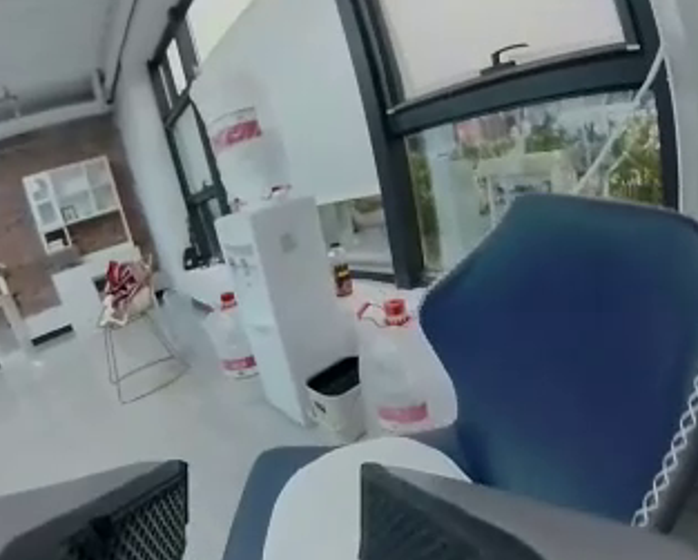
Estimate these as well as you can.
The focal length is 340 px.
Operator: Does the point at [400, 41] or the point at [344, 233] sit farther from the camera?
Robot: point at [344, 233]
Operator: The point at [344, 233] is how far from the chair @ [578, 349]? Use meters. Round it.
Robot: 1.6
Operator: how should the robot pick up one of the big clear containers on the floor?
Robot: grip it firmly by the neck or handle and lift slowly, since it could be heavy.
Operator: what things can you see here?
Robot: chairs, water dispenser, water jugs, trash bin, shelf, windows
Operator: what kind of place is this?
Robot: a bright indoor room, like an office
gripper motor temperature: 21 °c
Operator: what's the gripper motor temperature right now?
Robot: 21 °c
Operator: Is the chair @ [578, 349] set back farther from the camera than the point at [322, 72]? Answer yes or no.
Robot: No.
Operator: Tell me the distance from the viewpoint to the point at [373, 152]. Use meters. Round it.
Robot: 1.3
